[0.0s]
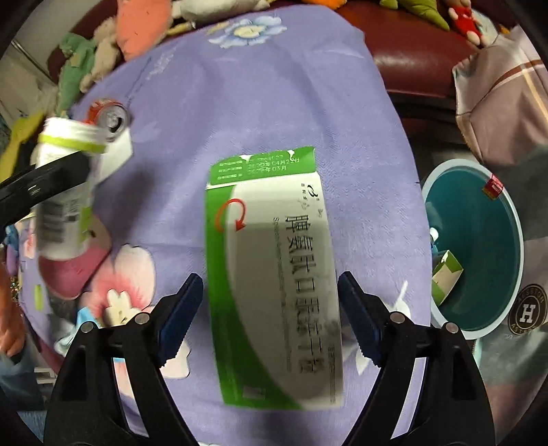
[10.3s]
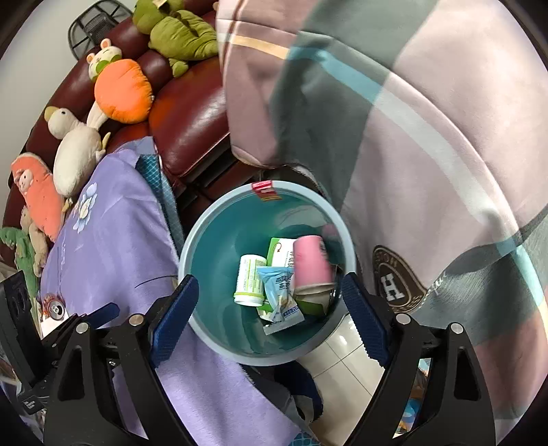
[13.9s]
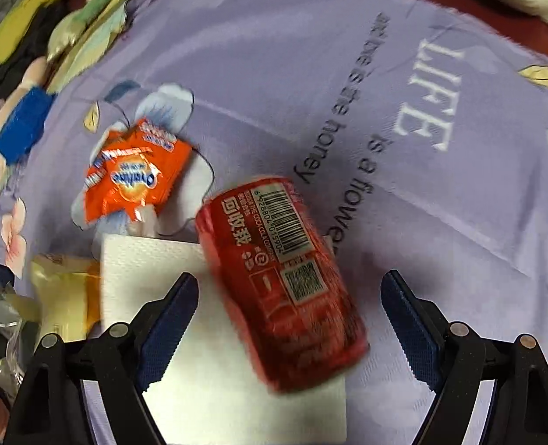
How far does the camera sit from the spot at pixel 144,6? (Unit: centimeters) 29.4 cm
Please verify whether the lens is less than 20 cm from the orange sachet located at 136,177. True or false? true
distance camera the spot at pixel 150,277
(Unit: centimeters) 13.0 cm
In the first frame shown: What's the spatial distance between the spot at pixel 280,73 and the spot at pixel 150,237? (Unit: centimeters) 21.9 cm
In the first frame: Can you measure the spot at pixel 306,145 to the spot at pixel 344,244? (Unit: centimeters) 8.4 cm
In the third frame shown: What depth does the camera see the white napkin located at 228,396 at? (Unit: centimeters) 12.8 cm
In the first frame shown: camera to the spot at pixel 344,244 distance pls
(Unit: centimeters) 13.7 cm
